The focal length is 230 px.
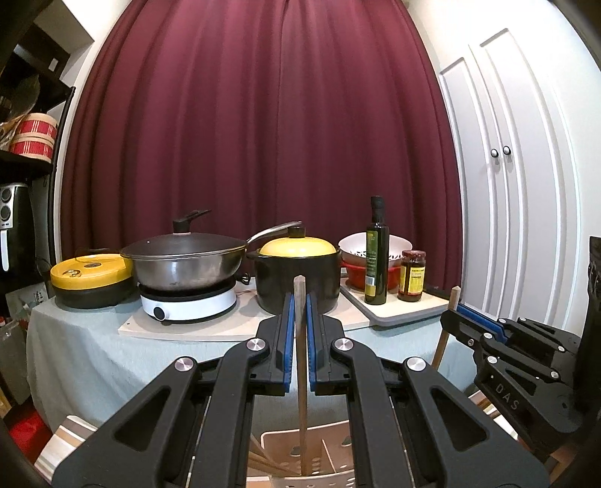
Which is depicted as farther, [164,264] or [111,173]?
[111,173]

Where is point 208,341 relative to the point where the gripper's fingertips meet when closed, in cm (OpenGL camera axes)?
(-18.7, -16.6, -28.2)

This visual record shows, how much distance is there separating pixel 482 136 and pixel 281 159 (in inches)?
35.68

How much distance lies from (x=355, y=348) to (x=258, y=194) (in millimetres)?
877

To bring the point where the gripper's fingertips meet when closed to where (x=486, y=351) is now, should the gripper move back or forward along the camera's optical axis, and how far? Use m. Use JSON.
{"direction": "back", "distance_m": 0.032}

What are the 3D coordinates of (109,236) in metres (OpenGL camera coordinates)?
(-0.815, 0.025, -0.733)

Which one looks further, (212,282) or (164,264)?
(212,282)

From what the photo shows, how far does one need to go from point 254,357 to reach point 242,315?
49.7 centimetres

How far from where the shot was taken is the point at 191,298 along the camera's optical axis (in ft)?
1.435

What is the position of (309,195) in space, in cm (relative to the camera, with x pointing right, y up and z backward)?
(3.1, 18.0, -87.1)

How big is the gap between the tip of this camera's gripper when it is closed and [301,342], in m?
0.024

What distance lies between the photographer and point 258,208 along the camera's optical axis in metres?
0.909

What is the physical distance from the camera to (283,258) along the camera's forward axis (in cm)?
50.7

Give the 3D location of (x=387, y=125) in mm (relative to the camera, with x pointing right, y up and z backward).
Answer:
(380, 511, -872)

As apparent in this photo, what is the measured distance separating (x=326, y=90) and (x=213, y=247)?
79.1cm

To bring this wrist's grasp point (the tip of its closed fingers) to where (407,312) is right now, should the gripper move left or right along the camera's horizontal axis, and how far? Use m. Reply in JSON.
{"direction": "right", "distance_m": 0.254}

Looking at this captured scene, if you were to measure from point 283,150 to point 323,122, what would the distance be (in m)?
0.204

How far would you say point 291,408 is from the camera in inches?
13.26

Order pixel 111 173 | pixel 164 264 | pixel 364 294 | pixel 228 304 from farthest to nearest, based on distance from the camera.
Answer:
pixel 111 173
pixel 364 294
pixel 228 304
pixel 164 264

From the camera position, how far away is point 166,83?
0.699m

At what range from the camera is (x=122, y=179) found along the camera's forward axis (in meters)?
0.739

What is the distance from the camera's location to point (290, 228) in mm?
596

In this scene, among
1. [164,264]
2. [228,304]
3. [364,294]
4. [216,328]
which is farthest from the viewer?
[364,294]

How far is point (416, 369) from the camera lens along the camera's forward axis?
60 mm

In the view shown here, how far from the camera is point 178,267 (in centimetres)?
41.2

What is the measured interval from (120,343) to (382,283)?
0.626 meters

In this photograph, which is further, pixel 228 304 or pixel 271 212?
pixel 271 212
